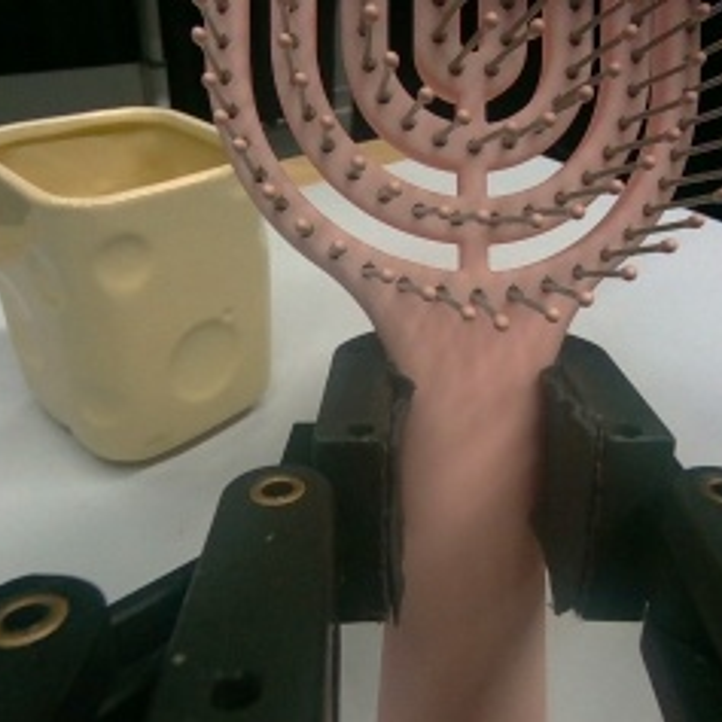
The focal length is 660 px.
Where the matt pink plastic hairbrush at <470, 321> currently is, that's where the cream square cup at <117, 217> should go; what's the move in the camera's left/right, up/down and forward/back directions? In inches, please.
right: 3.7 inches, down: 1.5 inches, back: 4.2 inches
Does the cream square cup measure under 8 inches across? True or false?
true
